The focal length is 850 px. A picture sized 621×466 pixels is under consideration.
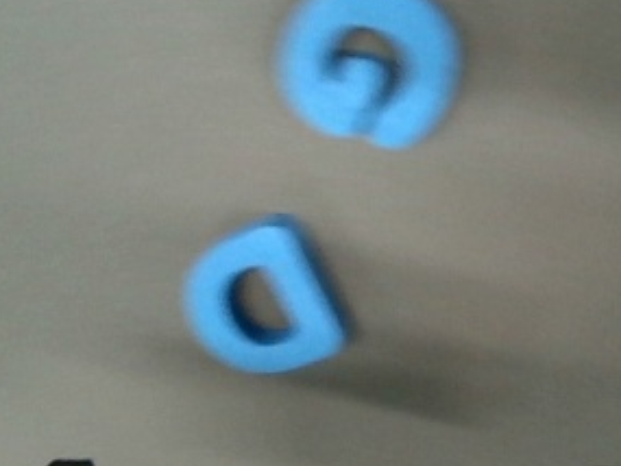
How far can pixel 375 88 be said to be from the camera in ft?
0.522

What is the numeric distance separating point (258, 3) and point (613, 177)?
0.256 ft

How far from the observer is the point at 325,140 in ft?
0.565

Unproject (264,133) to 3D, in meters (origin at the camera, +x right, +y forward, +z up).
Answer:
(-0.009, 0.174, 0.020)

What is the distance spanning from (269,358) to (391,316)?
1.08 inches

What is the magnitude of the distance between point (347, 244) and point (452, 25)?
51 millimetres

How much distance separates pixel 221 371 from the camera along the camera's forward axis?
19.5 cm

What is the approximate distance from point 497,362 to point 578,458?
0.096ft

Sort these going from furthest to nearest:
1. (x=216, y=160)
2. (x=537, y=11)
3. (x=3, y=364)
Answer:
1. (x=3, y=364)
2. (x=216, y=160)
3. (x=537, y=11)

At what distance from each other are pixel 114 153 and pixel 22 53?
0.027 metres

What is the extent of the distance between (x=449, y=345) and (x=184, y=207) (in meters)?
0.064

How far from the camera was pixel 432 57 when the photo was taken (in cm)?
15.5

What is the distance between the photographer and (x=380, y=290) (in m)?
0.181

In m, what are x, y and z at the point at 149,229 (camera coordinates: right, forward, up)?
(-0.034, 0.187, 0.001)

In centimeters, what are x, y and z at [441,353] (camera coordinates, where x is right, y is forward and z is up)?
(2.9, 18.3, -2.6)

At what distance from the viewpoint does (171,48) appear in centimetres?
17.2

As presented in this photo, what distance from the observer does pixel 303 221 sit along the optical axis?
17.9cm

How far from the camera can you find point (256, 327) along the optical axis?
0.616 ft

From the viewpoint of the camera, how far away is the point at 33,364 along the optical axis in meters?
0.205

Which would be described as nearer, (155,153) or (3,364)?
(155,153)

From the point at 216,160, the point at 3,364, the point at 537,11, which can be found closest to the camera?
the point at 537,11

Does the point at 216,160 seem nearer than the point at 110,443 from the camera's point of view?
Yes

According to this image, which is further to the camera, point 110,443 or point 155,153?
point 110,443
